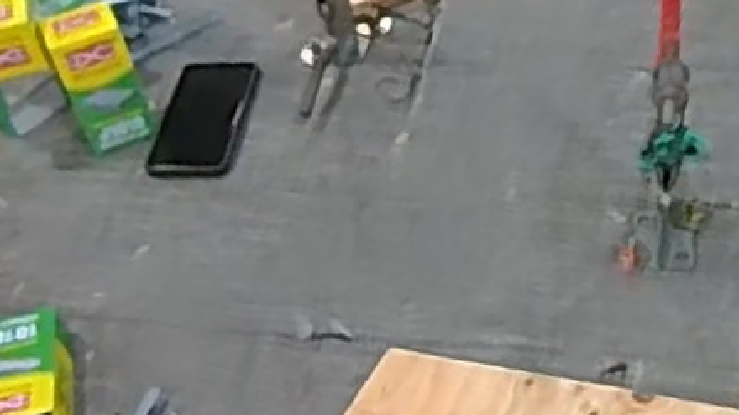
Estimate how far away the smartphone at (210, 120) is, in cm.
108.0
